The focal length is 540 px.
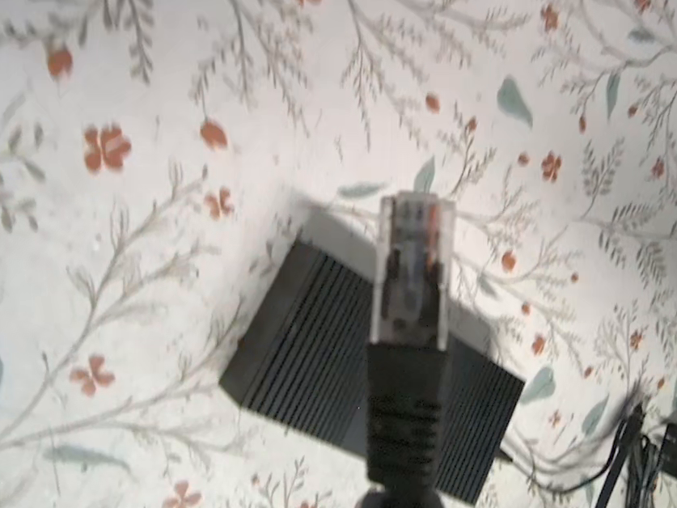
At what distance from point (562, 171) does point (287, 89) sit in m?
0.179

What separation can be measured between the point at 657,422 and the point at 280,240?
0.323 metres

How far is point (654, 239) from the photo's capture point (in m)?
0.365

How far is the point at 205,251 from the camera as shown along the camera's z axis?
0.231 m

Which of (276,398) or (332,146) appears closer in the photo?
(276,398)

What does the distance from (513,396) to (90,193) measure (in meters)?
0.216

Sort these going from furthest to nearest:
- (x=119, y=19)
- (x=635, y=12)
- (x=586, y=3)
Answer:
(x=635, y=12), (x=586, y=3), (x=119, y=19)

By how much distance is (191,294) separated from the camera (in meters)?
0.231

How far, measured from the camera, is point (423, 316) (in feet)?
0.275

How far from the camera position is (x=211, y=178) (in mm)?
229

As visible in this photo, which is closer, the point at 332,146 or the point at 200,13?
the point at 200,13

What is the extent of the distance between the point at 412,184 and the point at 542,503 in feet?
0.697

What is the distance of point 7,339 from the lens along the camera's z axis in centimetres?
20.7

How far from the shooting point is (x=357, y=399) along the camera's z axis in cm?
24.1

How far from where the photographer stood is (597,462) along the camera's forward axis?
0.362m

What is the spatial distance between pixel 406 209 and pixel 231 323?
6.71 inches

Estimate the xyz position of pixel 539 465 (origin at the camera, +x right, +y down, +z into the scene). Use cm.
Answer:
(12.7, 12.2, 33.7)

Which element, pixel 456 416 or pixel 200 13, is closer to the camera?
pixel 200 13

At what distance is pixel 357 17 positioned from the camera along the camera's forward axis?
247 mm

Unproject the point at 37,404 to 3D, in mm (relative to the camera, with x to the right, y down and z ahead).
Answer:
(-107, 50, 214)

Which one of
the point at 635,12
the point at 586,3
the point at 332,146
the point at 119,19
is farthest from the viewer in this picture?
the point at 635,12

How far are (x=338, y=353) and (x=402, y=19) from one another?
0.494 ft

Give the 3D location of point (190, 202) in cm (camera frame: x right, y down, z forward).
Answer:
(-5.8, -2.0, 22.7)
